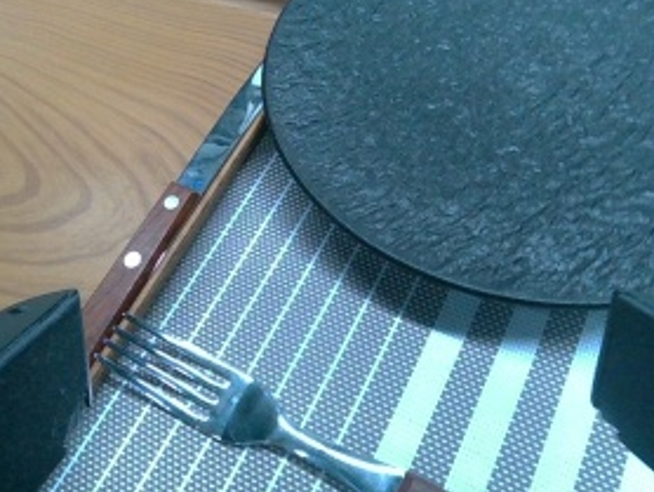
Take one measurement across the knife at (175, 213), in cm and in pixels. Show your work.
Actual size ≈ 1.5 cm
Edge pixels: (158, 201), (189, 223)
Apparent size = √((189 − 158)² + (223 − 201)²) = 38 px
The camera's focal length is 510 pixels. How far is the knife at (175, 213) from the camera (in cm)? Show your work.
Distance from the camera = focal length × actual size / apparent size = 510 × 1.5 / 38 = 20.1 cm
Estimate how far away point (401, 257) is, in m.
0.167
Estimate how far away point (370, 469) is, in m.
0.158
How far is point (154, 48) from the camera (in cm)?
25.3
